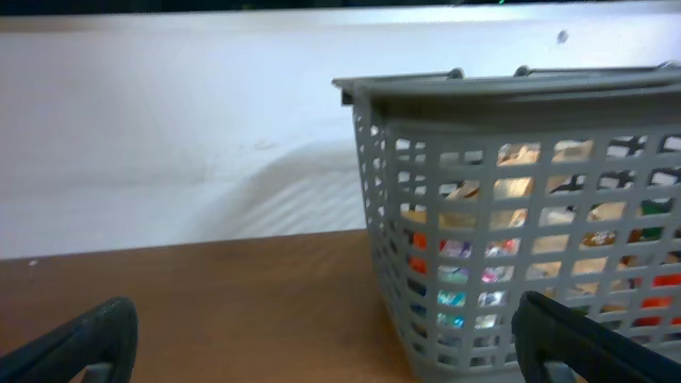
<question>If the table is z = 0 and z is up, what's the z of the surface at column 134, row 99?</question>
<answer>259 mm</answer>
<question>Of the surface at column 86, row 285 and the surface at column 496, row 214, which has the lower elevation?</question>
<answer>The surface at column 86, row 285</answer>
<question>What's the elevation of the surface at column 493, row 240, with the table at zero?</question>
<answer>173 mm</answer>
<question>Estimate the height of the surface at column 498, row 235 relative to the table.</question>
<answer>177 mm</answer>
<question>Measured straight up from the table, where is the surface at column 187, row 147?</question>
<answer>176 mm</answer>
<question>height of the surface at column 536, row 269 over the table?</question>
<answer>139 mm</answer>
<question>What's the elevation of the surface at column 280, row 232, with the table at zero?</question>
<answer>0 mm</answer>
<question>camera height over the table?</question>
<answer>287 mm</answer>
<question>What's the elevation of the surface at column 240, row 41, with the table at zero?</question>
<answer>339 mm</answer>
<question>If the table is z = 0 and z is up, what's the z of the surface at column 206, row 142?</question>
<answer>183 mm</answer>
